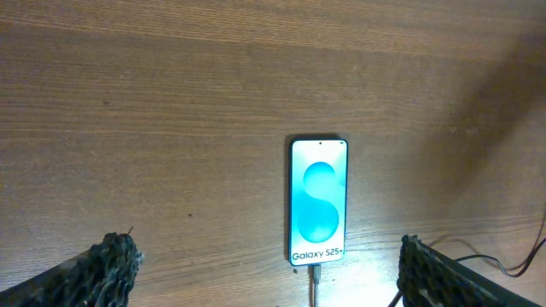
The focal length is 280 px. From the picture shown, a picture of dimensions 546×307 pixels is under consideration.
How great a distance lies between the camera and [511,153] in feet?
1.450

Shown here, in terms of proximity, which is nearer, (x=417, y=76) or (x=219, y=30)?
(x=219, y=30)

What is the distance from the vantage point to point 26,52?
0.255 meters

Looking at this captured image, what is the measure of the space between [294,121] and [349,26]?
0.139 m

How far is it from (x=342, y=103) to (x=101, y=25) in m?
0.276

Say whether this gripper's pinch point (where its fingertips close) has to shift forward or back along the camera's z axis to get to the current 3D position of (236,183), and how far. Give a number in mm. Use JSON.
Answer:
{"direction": "forward", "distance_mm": 226}

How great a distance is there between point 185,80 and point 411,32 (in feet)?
0.990

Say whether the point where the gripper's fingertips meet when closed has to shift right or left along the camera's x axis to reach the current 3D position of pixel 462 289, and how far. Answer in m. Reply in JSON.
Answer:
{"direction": "right", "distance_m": 0.047}

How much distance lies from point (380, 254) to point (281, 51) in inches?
11.93

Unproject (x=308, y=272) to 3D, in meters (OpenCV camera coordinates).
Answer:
(0.045, 0.153, 0.358)

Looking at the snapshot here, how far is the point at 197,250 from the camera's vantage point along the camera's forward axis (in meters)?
0.315

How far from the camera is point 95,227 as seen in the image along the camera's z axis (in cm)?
28.4

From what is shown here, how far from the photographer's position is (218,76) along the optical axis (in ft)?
1.001

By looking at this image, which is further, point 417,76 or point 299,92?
point 417,76

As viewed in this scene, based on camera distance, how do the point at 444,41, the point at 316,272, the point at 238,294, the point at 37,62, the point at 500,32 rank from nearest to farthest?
1. the point at 37,62
2. the point at 238,294
3. the point at 316,272
4. the point at 444,41
5. the point at 500,32

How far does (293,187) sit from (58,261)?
0.258 meters

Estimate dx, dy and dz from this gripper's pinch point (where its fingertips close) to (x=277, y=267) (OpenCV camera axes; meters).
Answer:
(0.006, 0.107, 0.250)

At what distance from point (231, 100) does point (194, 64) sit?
54mm

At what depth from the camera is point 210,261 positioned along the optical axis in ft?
1.051

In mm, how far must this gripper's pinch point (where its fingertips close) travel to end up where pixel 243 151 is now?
230

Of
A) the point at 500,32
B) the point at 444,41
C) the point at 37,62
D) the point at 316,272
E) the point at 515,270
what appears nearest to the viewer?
the point at 37,62

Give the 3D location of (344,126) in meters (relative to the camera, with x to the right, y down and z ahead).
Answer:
(0.090, -0.035, 0.354)

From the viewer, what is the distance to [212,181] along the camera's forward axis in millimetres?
313

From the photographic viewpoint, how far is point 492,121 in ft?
1.394

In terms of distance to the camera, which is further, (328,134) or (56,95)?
(328,134)

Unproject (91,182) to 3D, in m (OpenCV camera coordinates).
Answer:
(-0.185, 0.029, 0.279)

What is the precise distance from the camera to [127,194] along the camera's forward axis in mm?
290
